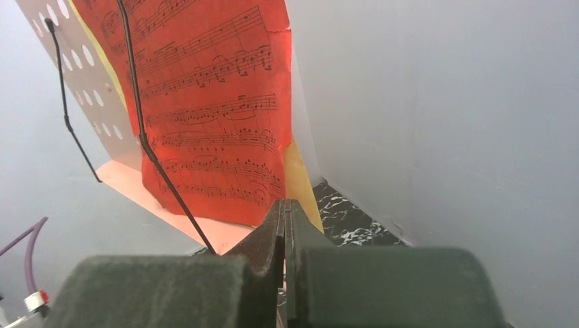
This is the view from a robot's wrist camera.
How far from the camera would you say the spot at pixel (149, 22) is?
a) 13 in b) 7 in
b) 7 in
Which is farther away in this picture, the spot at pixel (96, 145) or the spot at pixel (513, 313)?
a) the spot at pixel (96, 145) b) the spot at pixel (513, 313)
a) the spot at pixel (96, 145)
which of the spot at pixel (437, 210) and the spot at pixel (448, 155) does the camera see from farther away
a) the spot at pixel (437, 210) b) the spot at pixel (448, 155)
a) the spot at pixel (437, 210)
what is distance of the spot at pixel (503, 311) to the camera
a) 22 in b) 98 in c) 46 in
a) 22 in
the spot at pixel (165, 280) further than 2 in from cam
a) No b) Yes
a) No
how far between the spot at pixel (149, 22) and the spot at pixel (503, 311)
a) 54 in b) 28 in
b) 28 in
